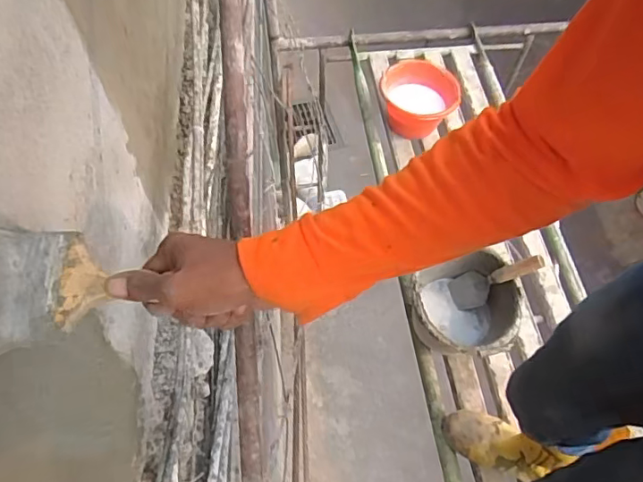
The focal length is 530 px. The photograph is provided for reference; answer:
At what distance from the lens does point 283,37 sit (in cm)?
199.4

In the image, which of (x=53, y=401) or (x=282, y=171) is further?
(x=282, y=171)

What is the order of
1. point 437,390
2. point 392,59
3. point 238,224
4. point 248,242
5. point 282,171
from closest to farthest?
1. point 248,242
2. point 238,224
3. point 437,390
4. point 392,59
5. point 282,171

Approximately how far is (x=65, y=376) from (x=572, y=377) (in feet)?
2.045

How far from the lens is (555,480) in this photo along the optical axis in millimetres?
775

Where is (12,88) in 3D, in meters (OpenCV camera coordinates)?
(-0.302, -0.150, 0.521)

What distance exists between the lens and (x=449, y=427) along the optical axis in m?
1.262

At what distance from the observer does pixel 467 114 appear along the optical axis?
6.123 feet

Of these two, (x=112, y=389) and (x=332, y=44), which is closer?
(x=112, y=389)

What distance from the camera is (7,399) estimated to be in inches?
19.51

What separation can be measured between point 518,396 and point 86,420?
2.148ft

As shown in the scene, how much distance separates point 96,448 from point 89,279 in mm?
345

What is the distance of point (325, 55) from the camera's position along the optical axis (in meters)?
2.112

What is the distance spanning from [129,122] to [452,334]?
953 millimetres

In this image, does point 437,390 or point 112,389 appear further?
point 437,390

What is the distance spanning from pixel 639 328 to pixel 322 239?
1.386ft

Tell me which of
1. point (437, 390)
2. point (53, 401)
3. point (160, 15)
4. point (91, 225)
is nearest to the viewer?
point (53, 401)

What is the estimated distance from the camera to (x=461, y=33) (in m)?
2.144

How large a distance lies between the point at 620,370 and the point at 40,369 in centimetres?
62.8

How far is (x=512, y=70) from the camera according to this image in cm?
235.3

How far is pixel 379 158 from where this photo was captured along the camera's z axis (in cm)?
181.5

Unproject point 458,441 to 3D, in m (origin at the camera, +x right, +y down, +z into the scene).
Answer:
(0.323, 0.470, 1.248)

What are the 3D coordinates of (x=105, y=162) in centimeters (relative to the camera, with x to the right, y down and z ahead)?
(-31.6, -11.6, 77.7)
